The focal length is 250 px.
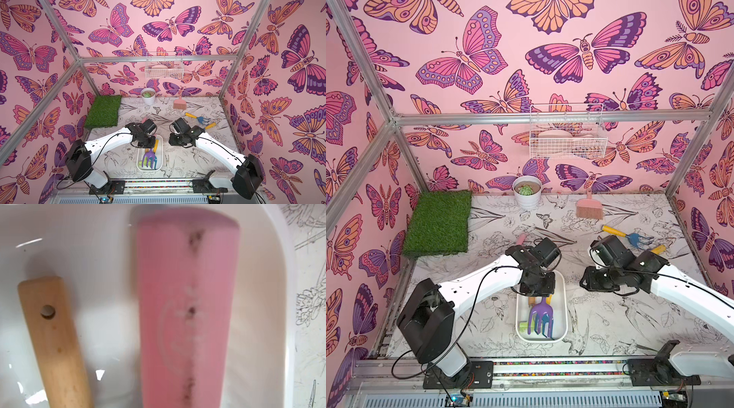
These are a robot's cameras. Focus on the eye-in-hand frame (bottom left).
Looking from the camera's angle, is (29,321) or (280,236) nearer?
(280,236)

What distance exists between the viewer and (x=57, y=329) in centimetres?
13.5

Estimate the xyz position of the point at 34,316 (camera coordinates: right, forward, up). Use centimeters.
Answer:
(-6.4, 13.3, -0.6)

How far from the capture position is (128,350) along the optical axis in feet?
0.553

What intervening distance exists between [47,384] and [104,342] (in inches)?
1.57

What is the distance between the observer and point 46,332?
0.134 m

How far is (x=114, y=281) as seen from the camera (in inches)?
6.26

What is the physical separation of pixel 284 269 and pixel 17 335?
0.488 ft

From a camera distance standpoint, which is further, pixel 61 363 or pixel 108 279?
pixel 108 279

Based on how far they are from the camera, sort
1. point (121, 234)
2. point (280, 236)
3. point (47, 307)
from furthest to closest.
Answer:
point (121, 234), point (47, 307), point (280, 236)

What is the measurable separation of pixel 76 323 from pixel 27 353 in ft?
0.111

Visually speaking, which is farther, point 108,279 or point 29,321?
point 108,279

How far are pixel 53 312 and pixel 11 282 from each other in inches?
1.43

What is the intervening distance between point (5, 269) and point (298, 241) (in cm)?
18.6

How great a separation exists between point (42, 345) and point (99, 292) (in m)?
0.043

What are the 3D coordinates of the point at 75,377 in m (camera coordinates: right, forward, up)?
(-0.048, 0.141, -0.037)

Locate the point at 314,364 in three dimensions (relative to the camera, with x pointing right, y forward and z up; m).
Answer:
(0.130, 0.207, -0.047)

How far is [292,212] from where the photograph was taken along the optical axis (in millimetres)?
174

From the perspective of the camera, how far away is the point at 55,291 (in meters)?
0.134

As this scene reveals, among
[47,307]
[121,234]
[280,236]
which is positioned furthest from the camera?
[121,234]

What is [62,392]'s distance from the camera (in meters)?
0.139

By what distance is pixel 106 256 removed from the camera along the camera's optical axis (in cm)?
15.6

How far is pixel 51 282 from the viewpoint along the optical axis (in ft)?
0.438
